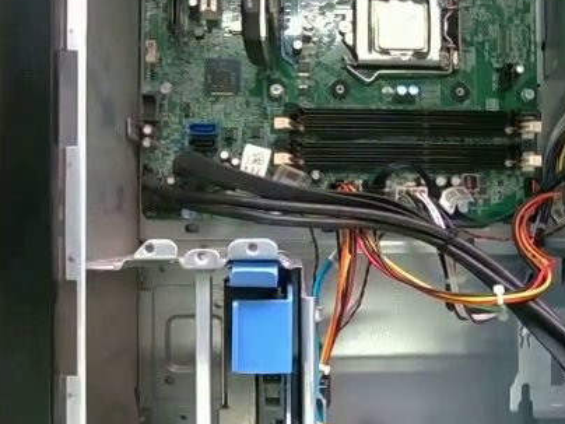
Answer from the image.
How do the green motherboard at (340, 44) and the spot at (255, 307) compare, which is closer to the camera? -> spot at (255, 307)
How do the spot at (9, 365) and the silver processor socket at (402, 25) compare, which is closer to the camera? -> spot at (9, 365)
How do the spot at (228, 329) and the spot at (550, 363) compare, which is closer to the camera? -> spot at (228, 329)
